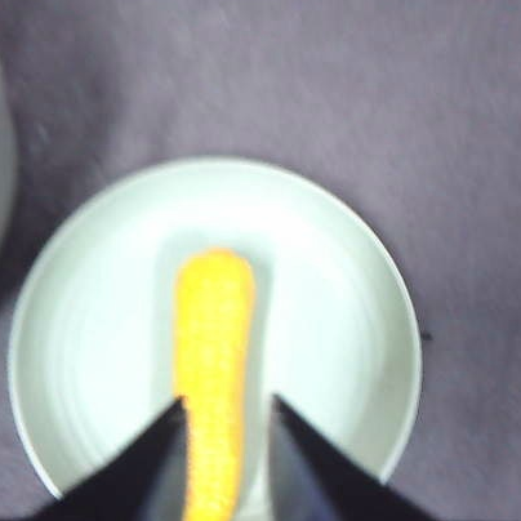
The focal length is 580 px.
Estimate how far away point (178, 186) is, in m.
0.319
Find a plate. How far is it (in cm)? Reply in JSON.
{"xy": [335, 334], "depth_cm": 30.7}
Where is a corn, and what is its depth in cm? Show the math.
Position in the image: (214, 285)
Endpoints: (177, 395), (243, 397)
Size in pixels = sqrt((243 - 177)^2 + (397 - 395)^2) = 66 px
Actual size ≈ 3.1 cm
Depth = focal length * actual size / size in pixels = 580 * 3.1 / 66 = 27.2 cm
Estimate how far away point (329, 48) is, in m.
0.365
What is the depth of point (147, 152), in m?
0.351
